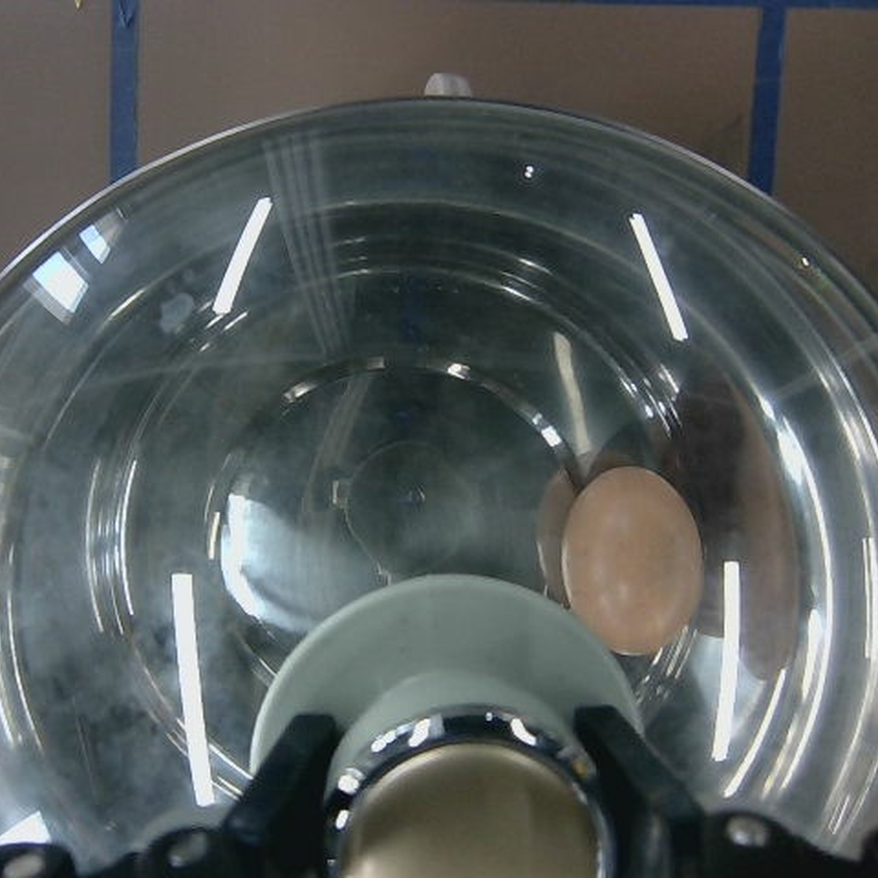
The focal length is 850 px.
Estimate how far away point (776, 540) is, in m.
0.217
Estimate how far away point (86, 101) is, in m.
0.316
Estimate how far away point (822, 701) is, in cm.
20.3
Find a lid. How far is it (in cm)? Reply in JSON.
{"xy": [331, 361], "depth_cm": 25.3}
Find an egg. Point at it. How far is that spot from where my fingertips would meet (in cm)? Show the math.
Where the fingertips would meet: at (450, 751), depth ~ 16.0 cm
Egg: at (631, 553), depth ~ 25.1 cm
Forward = object depth - fingertip depth = 25.1 - 16.0 = 9.1 cm
Right of the fingertips ~ 6.0 cm
Down from the fingertips ~ -2.4 cm
Distance = sqrt(forward**2 + right**2 + down**2) = sqrt(9.1**2 + 6.0**2 + (-2.4)**2) = 11.2 cm
